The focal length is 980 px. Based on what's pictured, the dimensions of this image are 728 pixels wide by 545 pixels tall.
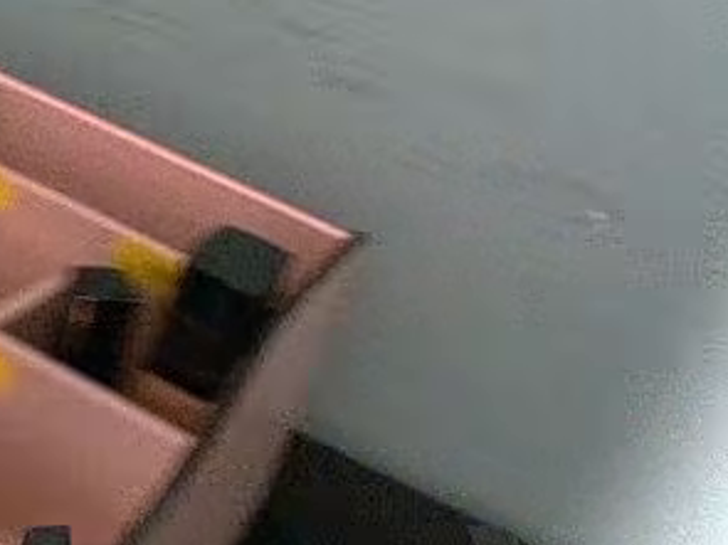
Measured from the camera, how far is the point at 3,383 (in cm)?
28.0

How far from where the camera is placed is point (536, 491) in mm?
488

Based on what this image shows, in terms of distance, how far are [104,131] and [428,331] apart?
18.4cm

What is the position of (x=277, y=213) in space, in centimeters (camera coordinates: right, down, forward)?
(-3.3, -2.2, 36.2)

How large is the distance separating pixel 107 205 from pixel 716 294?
259mm

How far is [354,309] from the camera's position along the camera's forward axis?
47.6 centimetres

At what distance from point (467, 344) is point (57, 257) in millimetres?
210

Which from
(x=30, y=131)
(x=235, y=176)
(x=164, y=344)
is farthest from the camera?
(x=235, y=176)

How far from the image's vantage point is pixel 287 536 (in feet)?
1.339

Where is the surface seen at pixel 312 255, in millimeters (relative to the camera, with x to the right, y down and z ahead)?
(-20, -7, 361)

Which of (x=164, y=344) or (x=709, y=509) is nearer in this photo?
(x=164, y=344)

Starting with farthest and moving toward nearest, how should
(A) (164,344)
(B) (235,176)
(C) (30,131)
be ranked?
(B) (235,176) > (C) (30,131) > (A) (164,344)

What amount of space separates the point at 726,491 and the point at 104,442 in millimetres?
308

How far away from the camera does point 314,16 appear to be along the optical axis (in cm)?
43.0

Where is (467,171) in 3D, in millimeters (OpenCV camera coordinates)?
(44, -45, 440)

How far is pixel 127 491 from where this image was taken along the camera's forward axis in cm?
27.9

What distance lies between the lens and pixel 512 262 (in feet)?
1.478

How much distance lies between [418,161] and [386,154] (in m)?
0.015

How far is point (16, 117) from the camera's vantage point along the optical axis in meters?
0.381

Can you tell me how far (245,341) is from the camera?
28.3cm

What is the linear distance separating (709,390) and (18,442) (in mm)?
303

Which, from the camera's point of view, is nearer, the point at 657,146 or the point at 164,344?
the point at 164,344

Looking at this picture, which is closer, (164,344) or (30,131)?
(164,344)
